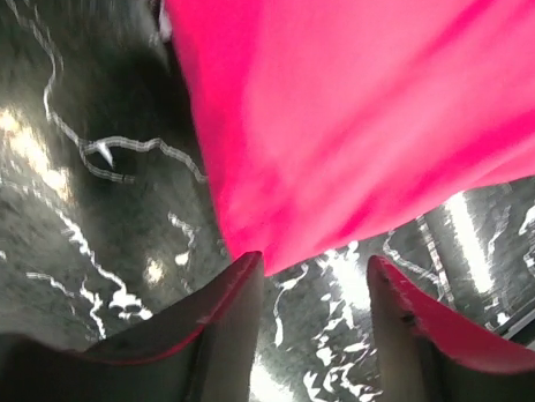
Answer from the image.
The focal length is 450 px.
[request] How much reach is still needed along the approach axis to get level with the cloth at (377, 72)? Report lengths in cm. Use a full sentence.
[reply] The forward distance from the fingertips along the gripper's axis to the cloth at (377, 72) is 7.3 centimeters.
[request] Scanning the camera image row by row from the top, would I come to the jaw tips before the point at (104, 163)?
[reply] No.
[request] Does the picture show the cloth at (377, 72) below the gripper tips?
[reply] No.
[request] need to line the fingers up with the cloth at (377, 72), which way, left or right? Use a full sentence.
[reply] In this image, the cloth at (377, 72) sits on the gripper's right.
